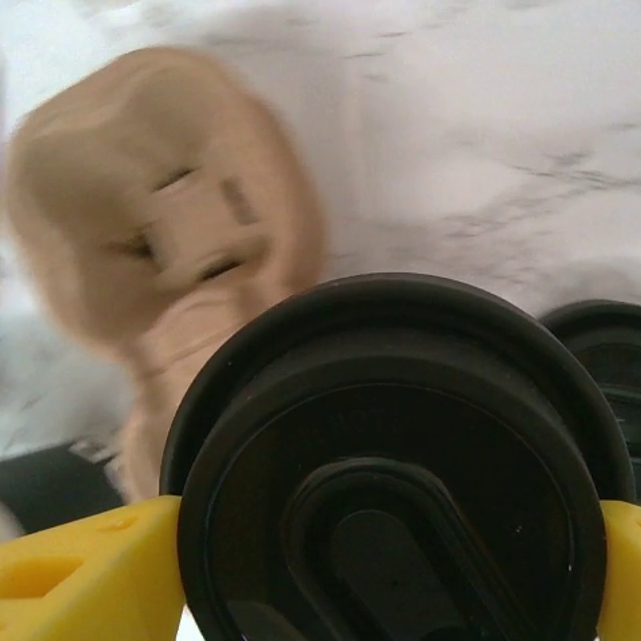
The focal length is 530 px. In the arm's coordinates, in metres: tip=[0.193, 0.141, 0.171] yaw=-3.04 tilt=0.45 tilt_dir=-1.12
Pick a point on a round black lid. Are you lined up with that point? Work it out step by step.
Round black lid: at (391, 468)
Going straight down, the gripper lands at: (386, 524)
Error right in the image ~ 0.002 m
Error up in the image ~ 0.014 m
Image right, in the arm's axes = (cos(yaw), sin(yaw)) = (cos(-3.04), sin(-3.04)) = (-0.995, -0.101)
Image up, in the arm's axes = (-sin(yaw), cos(yaw)) = (0.101, -0.995)
Move = error right * image right + error up * image up = 0.002 * (-0.995, -0.101) + 0.014 * (0.101, -0.995) = (-0.001, -0.014) m
Goal = tip + move = (0.193, 0.141) + (-0.001, -0.014) = (0.192, 0.127) m
Distance to move = sqrt((-0.001)**2 + (-0.014)**2) = 0.014 m
Lined up (within 0.02 m)? 0.014 < 0.02, so yes
